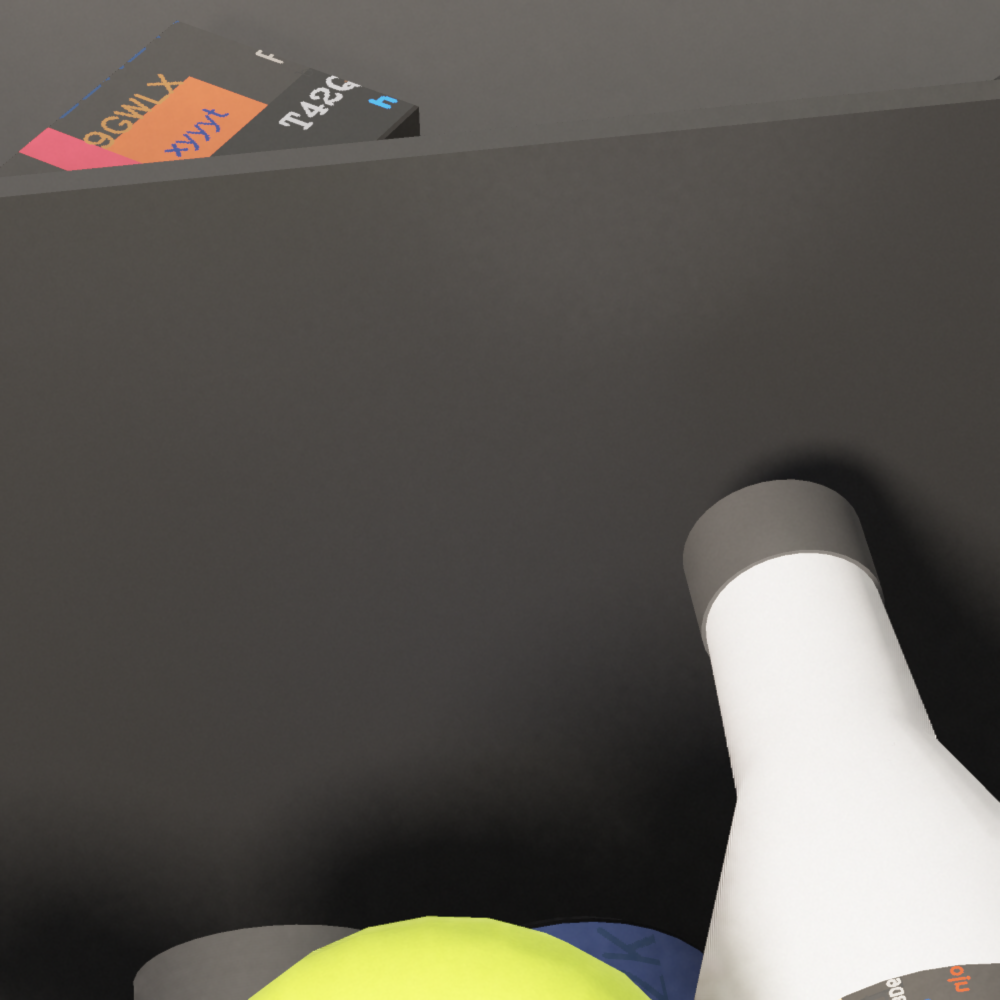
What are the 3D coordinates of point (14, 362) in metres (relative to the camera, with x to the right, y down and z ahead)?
(-0.078, -0.022, 0.528)

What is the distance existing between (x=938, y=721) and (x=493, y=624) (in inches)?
3.59

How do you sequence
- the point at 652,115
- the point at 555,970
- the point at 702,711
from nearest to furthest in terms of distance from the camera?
the point at 555,970
the point at 652,115
the point at 702,711

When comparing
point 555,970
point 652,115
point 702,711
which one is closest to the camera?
point 555,970

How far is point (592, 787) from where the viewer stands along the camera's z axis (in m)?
0.614

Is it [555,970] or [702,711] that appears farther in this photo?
[702,711]

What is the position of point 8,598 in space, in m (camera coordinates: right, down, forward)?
(-0.084, 0.017, 0.562)

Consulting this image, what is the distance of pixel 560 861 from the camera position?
24.67 inches

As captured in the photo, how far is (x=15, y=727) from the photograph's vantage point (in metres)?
0.583

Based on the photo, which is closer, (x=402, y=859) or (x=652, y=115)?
(x=652, y=115)

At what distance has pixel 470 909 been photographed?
632 millimetres

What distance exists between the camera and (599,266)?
0.531 m

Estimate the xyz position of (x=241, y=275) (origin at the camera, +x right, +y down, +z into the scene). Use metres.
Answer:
(-0.041, -0.035, 0.522)

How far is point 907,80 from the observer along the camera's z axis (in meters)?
0.901

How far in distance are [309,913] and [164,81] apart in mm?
291

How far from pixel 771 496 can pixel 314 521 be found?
0.264ft

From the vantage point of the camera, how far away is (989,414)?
56.5 cm

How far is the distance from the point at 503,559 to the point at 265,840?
0.260 feet

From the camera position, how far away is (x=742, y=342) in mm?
546

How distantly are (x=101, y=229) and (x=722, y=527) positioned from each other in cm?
11.0

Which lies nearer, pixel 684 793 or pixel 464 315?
pixel 464 315

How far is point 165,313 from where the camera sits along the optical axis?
0.525 m

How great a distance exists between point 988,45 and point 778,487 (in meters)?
0.409
